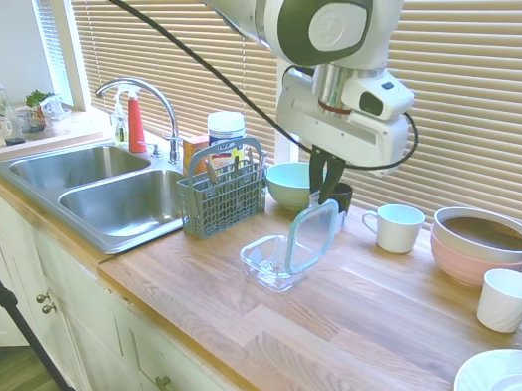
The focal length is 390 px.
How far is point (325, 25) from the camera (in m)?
0.38
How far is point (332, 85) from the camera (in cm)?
47.1
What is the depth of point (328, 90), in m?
0.48
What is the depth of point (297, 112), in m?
0.56
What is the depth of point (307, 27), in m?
0.37
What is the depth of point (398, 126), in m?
0.47
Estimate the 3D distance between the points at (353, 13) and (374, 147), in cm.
16.5
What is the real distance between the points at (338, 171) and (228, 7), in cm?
25.9
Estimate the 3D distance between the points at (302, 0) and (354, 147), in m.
0.20
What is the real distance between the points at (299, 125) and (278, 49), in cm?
17.0
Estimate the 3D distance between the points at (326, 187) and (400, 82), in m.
0.18
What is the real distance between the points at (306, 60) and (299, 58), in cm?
0.9
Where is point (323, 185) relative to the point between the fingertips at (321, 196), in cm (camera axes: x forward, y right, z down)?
-3.0, -0.2, -1.5
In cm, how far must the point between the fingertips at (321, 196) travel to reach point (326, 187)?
3.4
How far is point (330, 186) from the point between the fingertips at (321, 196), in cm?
3.7
